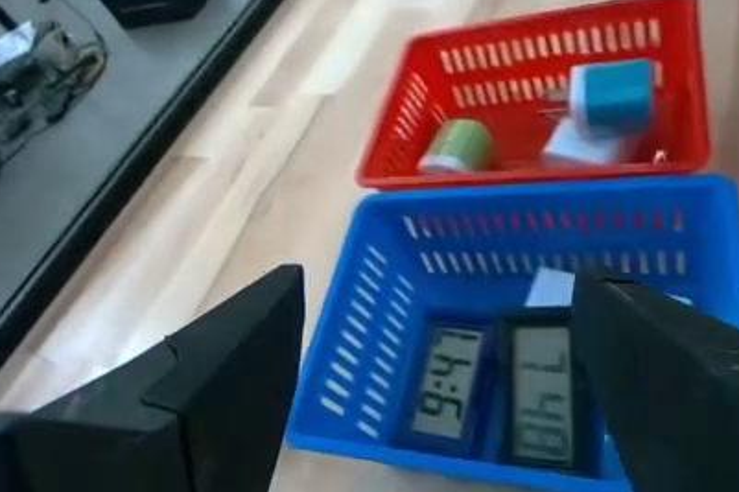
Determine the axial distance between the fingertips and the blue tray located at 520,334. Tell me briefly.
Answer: 10.8cm or so.
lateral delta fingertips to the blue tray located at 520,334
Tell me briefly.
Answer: Probably 4.2cm right.
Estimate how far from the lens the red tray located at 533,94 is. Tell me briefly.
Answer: The red tray located at 533,94 sits about 34.0cm away.
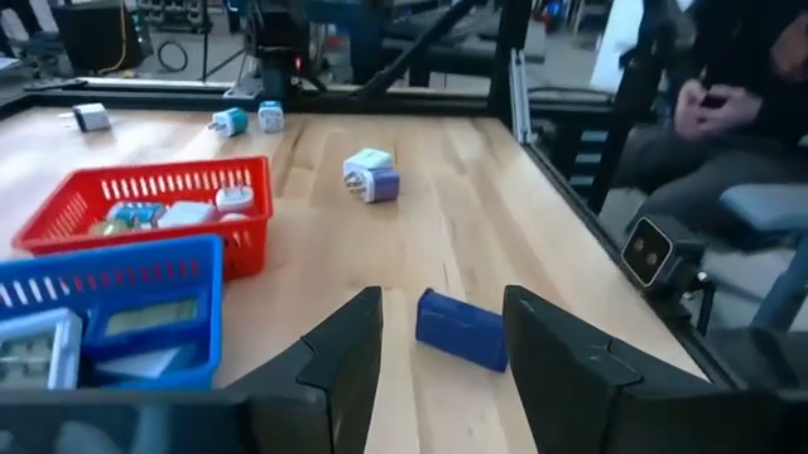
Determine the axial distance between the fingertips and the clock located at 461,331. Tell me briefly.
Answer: 11.8cm or so.
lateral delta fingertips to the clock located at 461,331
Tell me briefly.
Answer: Probably 2.2cm right.
